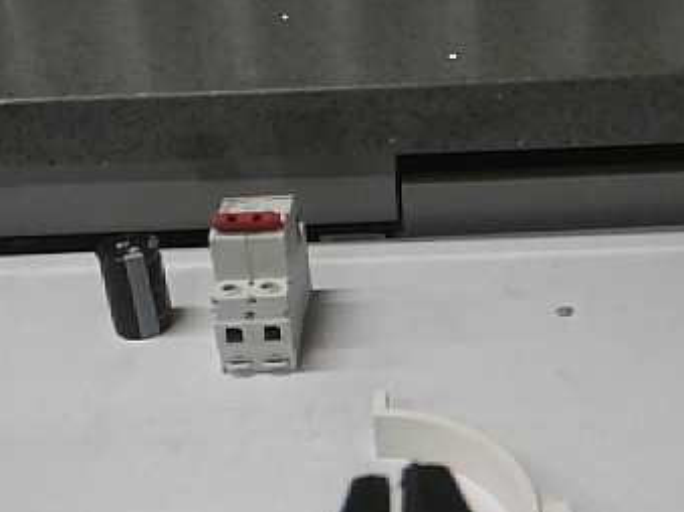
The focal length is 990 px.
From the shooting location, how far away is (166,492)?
1.304 ft

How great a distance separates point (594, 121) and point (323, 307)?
0.567ft

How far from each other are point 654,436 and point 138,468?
21.2 centimetres

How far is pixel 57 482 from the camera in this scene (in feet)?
1.346

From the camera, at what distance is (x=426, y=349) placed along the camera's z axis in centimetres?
47.2

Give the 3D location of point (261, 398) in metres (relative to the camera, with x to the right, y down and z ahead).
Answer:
(-0.036, 0.064, 0.450)

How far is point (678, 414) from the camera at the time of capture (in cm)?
41.1

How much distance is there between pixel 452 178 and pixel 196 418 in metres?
0.209

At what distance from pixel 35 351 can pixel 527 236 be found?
27.2 cm

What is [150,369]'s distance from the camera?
47.8 centimetres

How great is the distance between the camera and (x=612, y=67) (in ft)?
1.710

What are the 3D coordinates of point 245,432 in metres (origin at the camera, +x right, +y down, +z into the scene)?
(-0.041, 0.076, 0.428)

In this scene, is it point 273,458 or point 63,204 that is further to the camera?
point 63,204

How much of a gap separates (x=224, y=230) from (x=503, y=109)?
16.8cm

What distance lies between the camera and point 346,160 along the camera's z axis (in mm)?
560

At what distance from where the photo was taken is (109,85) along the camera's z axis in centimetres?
55.8

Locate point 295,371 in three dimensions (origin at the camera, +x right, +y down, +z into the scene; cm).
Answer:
(-2.2, 5.4, 46.5)

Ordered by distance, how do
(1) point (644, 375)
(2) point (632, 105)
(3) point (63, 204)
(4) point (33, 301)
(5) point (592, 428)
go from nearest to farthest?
(5) point (592, 428), (1) point (644, 375), (2) point (632, 105), (4) point (33, 301), (3) point (63, 204)

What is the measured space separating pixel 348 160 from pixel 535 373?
0.584 feet

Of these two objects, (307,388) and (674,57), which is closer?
(307,388)

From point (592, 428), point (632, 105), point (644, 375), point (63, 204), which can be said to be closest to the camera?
point (592, 428)

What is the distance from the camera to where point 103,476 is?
0.410 m

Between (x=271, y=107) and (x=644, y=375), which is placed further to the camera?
(x=271, y=107)
